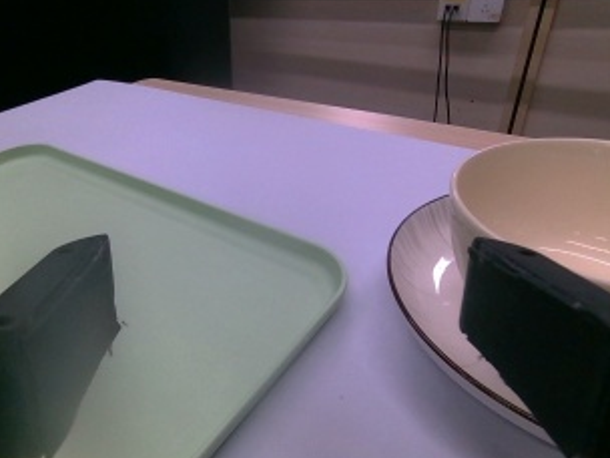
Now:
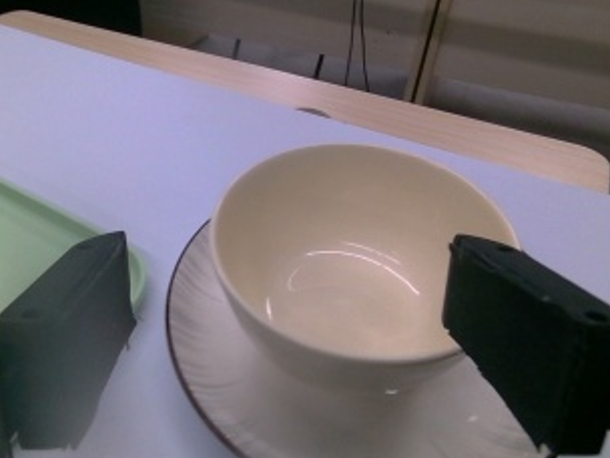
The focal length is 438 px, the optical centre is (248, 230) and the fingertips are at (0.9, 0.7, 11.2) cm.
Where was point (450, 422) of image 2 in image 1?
out of view
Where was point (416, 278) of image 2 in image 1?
out of view
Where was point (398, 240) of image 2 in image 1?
out of view
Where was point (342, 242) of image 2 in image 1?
[558, 239]
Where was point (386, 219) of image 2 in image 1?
[608, 214]
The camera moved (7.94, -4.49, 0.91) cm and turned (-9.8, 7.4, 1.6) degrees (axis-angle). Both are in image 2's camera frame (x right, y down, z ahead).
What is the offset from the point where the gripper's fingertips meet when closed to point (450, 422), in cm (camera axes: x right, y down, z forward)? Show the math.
Match in image 1: out of view, so can't triangulate
Depth: about 16.7 cm
Right of the camera = (x - centre x) * depth / focal length = (450 - 248) * 16.7 / 438 = 7.7 cm
Down from the camera = (y - centre y) * depth / focal length = (422 - 230) * 16.7 / 438 = 7.3 cm
Offset = (right, down, depth) - fingertips = (7.7, 7.3, 16.7) - (0.9, 0.7, 11.2) = (6.8, 6.6, 5.5) cm
Would closing now pinch that exact spot? no
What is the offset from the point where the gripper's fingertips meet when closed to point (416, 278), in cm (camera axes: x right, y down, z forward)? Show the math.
Match in image 1: out of view, so can't triangulate
Depth: about 21.6 cm
Right of the camera = (x - centre x) * depth / focal length = (416 - 248) * 21.6 / 438 = 8.3 cm
Down from the camera = (y - centre y) * depth / focal length = (278 - 230) * 21.6 / 438 = 2.4 cm
Offset = (right, down, depth) - fingertips = (8.3, 2.4, 21.6) - (0.9, 0.7, 11.2) = (7.4, 1.7, 10.4) cm
Would closing now pinch that exact spot? no
